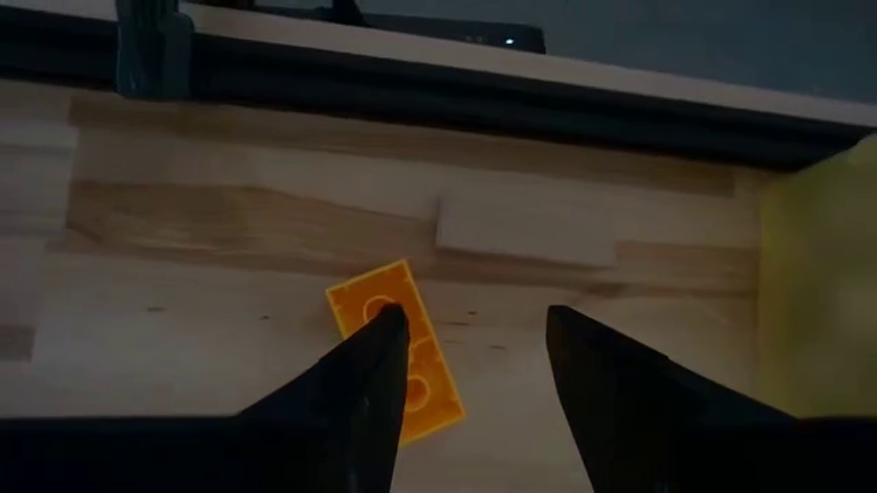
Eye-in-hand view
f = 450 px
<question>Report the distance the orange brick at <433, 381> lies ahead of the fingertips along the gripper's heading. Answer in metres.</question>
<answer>That'd be 0.045 m.</answer>
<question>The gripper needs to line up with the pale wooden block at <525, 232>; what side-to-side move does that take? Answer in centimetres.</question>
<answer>It comes to 2.5 cm right.</answer>
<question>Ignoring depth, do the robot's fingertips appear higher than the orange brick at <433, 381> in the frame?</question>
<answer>Yep.</answer>
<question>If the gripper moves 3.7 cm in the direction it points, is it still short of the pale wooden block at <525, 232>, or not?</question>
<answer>yep</answer>
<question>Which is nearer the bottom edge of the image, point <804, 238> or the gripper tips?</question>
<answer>The gripper tips are closer to the bottom edge than point <804, 238>.</answer>
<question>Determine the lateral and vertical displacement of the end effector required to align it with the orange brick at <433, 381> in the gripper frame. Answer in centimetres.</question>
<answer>It's 1.3 cm left and 4.9 cm down in the gripper's frame.</answer>
